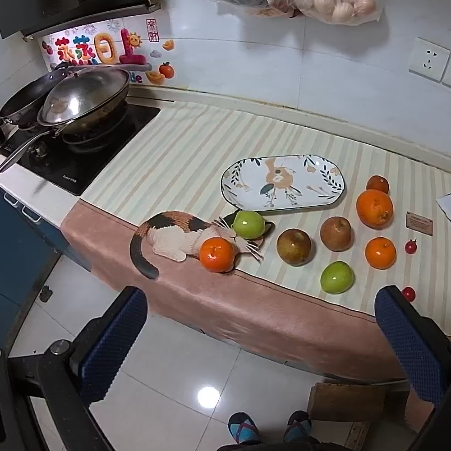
From the small brown card at pixel (417,223), how far is the green apple at pixel (337,278)? A rough figure will do.
=> Approximately 11 in.
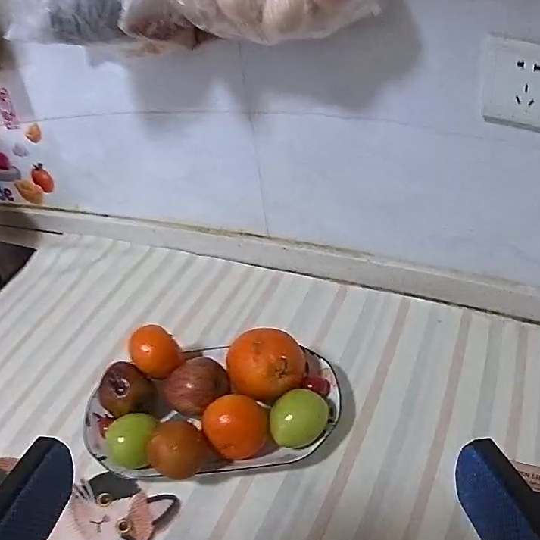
From the green apple at pixel (301,414), how far is the big orange at pixel (267,363)? A rough figure will do.
=> Approximately 2 in.
